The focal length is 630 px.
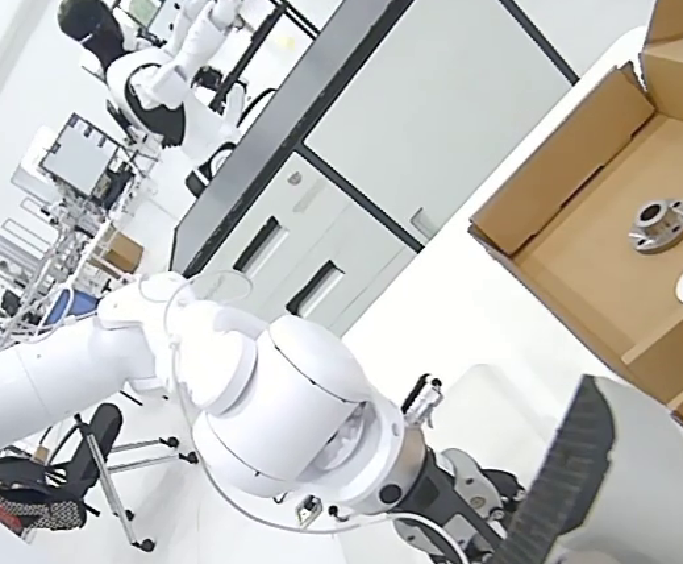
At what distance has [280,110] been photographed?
1184 mm

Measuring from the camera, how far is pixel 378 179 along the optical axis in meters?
1.113

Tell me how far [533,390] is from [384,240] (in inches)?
23.28

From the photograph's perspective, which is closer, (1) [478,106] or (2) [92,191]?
(1) [478,106]

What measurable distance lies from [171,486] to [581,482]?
360.3 centimetres

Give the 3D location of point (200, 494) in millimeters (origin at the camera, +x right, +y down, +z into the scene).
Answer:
(-741, 1071, 3023)

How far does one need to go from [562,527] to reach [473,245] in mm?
780

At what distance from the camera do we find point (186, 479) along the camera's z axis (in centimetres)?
326.1

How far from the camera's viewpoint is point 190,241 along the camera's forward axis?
1.219 metres

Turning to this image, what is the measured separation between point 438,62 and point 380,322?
1.421 ft

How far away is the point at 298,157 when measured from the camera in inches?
41.27

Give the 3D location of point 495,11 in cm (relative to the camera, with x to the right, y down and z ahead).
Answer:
(22.4, -40.5, 107.2)

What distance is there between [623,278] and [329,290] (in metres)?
0.641

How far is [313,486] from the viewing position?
1.332 feet

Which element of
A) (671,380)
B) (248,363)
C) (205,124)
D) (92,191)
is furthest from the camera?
(92,191)

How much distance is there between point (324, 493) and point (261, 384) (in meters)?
0.097

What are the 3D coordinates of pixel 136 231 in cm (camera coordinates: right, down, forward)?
(-147.2, -34.1, 441.0)

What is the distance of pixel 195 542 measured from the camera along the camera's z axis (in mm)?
2807

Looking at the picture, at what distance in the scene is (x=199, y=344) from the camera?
0.390 meters

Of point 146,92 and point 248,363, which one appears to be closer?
point 248,363

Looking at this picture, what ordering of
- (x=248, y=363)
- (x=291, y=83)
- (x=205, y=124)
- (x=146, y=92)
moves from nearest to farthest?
1. (x=248, y=363)
2. (x=291, y=83)
3. (x=146, y=92)
4. (x=205, y=124)

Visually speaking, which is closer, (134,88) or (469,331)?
(469,331)

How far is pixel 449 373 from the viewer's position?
728 millimetres
